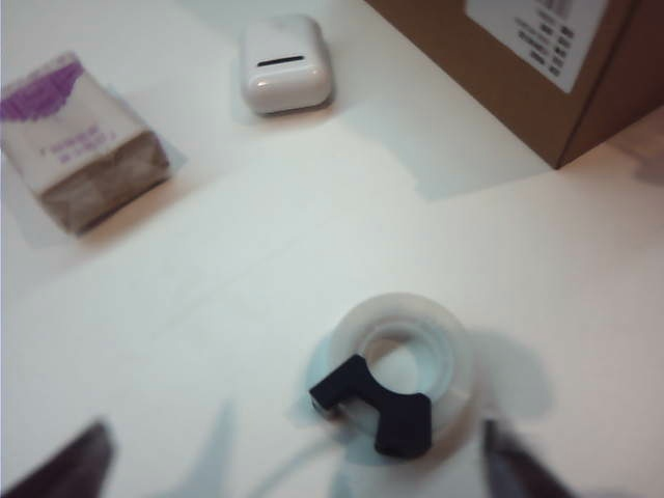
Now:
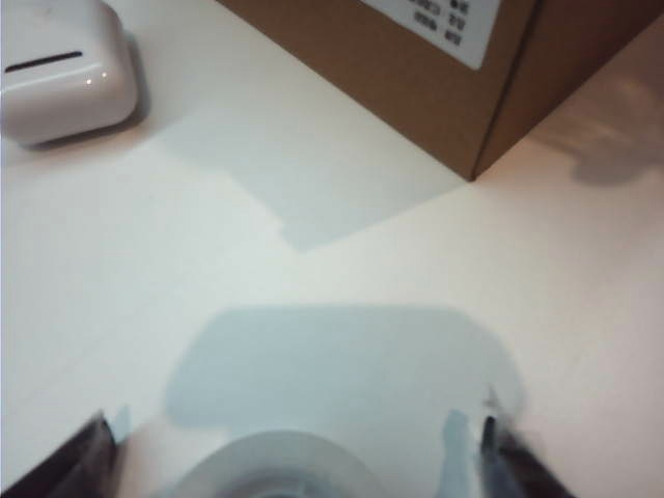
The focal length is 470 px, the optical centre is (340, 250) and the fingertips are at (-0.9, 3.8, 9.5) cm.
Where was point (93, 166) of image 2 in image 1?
[299, 131]
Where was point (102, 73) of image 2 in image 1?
[313, 71]
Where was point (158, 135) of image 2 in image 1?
[341, 115]
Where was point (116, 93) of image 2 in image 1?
[321, 85]
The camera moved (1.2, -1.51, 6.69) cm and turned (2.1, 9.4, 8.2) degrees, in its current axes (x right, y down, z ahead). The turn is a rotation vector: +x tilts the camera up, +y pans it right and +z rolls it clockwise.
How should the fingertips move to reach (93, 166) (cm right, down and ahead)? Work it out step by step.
Same point in image 1: (299, 131)
Lens distortion: small
Corrected for the turn = (299, 131) rotated by (-2.1, -9.4, -8.2) degrees = (204, 159)
Disparity in x = 204 - 93 = 111 px
Pixels from centre = 204 - 340 = -136 px
Depth = (focal length * move right - pixels from centre * move ahead) / disparity = (470 * 1.2 - (-136) * 6.69) / 111 = (564 - (-909.84)) / 111 = 1473.84 / 111 = 13.3 cm
Right of the camera = (x - centre x) * depth / focal length = (93 - 340) * 13.3 / 470 = -7.0 cm
Down from the camera = (y - centre y) * depth / focal length = (166 - 250) * 13.3 / 470 = -2.4 cm
From the fingertips = (right, down, depth) - fingertips = (-7.0, -2.4, 13.3) - (-0.9, 3.8, 9.5) = (-6.1, -6.2, 3.8) cm
Between the fingers? no
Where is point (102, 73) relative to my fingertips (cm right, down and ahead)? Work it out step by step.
Same point in image 1: (313, 71)
Lens distortion: small
Corrected for the turn = (313, 71) rotated by (-2.1, -9.4, -8.2) degrees = (211, 97)
Disparity in x = 211 - 102 = 109 px
Pixels from centre = 211 - 340 = -129 px
Depth = (focal length * move right - pixels from centre * move ahead) / disparity = (470 * 1.2 - (-129) * 6.69) / 109 = (564 - (-863.01)) / 109 = 1427.01 / 109 = 13.1 cm
Right of the camera = (x - centre x) * depth / focal length = (102 - 340) * 13.1 / 470 = -6.6 cm
Down from the camera = (y - centre y) * depth / focal length = (73 - 250) * 13.1 / 470 = -4.9 cm
From the fingertips = (right, down, depth) - fingertips = (-6.6, -4.9, 13.1) - (-0.9, 3.8, 9.5) = (-5.7, -8.7, 3.6) cm
Between the fingers? no
